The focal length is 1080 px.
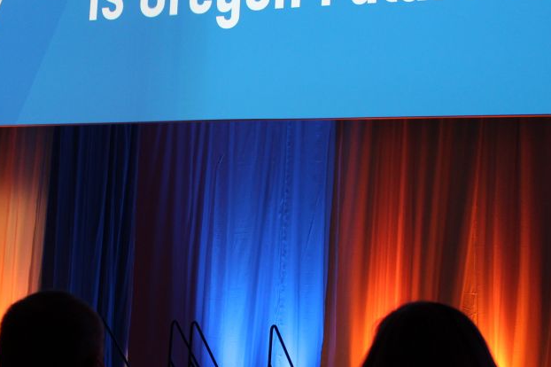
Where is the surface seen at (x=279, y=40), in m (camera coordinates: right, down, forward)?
(0.02, -0.81, 6.12)

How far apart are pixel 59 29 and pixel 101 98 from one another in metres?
0.56

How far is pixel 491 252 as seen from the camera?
27.5ft

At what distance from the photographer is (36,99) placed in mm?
6663

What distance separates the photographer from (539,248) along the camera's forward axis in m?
8.26

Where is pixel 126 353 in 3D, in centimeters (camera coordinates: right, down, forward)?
(-129, 147, 941)

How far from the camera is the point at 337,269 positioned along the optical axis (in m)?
8.81

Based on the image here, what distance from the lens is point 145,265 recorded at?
9.53 meters

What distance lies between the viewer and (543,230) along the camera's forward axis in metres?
8.28

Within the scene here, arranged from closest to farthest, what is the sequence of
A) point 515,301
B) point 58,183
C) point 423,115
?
point 423,115 → point 515,301 → point 58,183

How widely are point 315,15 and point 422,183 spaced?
2882 mm

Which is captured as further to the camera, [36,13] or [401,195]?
[401,195]

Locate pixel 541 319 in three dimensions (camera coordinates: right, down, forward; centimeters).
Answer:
(200, 102, 820)

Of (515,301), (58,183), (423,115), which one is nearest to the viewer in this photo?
(423,115)

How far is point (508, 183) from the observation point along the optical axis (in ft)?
27.6

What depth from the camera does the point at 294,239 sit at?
9.04m

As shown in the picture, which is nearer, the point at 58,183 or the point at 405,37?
the point at 405,37

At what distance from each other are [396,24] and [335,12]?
1.19ft

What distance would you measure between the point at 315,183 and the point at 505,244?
1.65 meters

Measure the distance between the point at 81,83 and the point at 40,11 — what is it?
1.95ft

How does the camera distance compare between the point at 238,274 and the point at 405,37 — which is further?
the point at 238,274

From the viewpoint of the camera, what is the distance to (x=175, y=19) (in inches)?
252

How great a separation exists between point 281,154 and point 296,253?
0.85 metres
